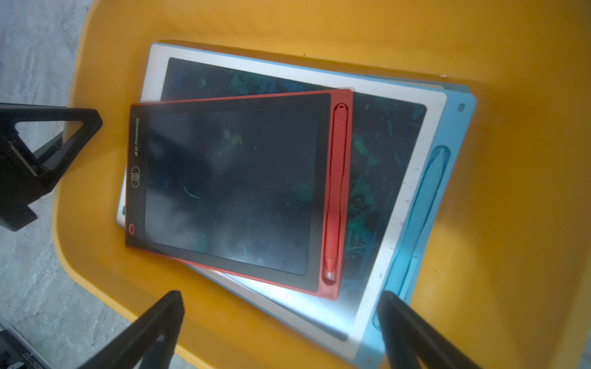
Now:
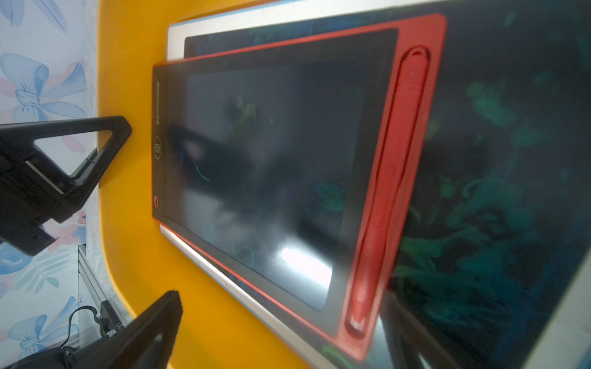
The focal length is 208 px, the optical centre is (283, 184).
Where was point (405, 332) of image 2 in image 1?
on the gripper
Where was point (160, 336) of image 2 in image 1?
on the gripper
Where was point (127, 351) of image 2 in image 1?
on the gripper
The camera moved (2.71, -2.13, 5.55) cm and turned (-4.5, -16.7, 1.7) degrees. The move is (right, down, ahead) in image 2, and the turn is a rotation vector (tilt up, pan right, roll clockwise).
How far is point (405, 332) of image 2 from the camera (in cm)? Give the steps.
Same point in image 1: it moves with the camera, so can't triangulate
Depth by eye ≈ 7.2 cm
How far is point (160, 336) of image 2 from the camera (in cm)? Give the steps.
Same point in image 1: it moves with the camera, so can't triangulate
Depth by eye ≈ 8.4 cm
